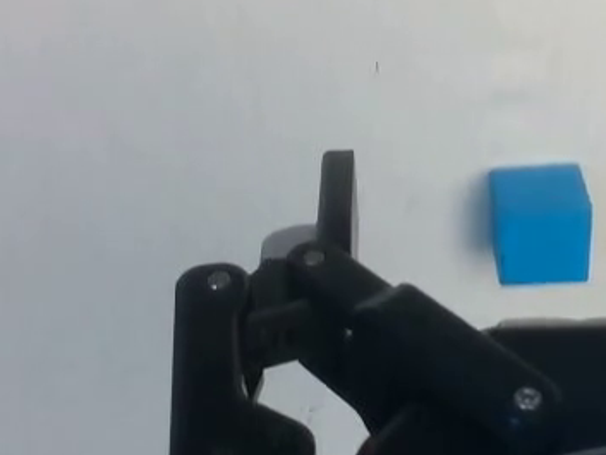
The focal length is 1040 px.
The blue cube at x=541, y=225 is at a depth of 55.8 cm.
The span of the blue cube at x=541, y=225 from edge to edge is 5.3 cm.
